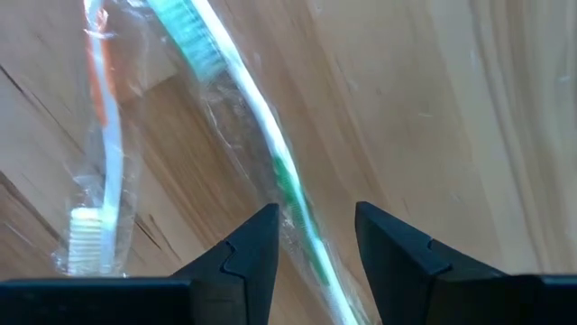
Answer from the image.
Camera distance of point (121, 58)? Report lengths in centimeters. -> About 10.0 cm
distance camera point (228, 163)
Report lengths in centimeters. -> About 11.4 cm
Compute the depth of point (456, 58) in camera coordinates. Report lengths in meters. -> About 0.101 m
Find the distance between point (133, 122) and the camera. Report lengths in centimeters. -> About 10.8 cm
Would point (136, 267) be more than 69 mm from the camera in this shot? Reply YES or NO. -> YES
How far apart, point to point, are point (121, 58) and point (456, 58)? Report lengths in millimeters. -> About 116 mm
